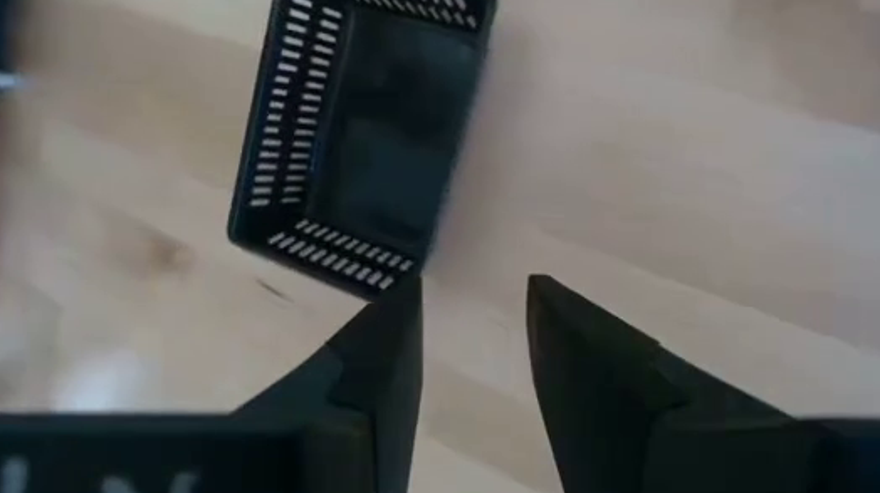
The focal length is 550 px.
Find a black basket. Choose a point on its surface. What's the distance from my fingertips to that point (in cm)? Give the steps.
Where the fingertips would meet: pixel (479, 295), depth ≈ 10.9 cm
Black basket: pixel (380, 27), depth ≈ 31.5 cm
Forward = object depth - fingertip depth = 31.5 - 10.9 = 20.6 cm
Right of the fingertips ≈ -3.8 cm
Down from the fingertips ≈ -12.0 cm
Straight-line distance = √(forward² + right² + down²) = √(20.6² + (-3.8)² + (-12.0)²) = 24.1 cm
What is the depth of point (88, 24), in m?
0.397
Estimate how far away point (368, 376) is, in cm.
6.3
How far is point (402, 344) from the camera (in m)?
0.073
